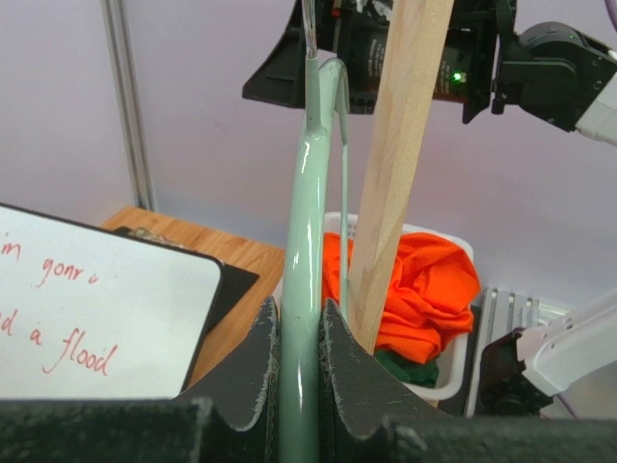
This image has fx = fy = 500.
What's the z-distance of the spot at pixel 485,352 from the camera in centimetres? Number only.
60.3

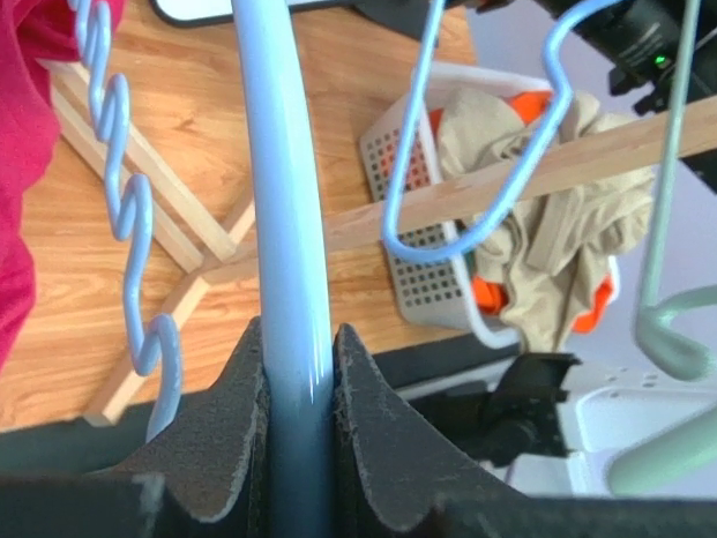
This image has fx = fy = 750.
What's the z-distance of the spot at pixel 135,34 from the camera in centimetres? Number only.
56.1

